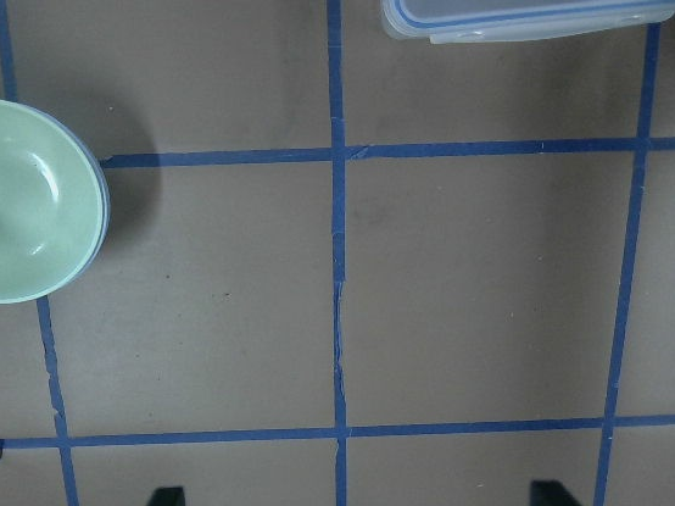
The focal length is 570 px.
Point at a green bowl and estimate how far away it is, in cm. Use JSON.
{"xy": [15, 195], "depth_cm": 43.3}
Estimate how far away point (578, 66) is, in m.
0.427
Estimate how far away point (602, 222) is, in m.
0.458
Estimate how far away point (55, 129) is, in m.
0.395
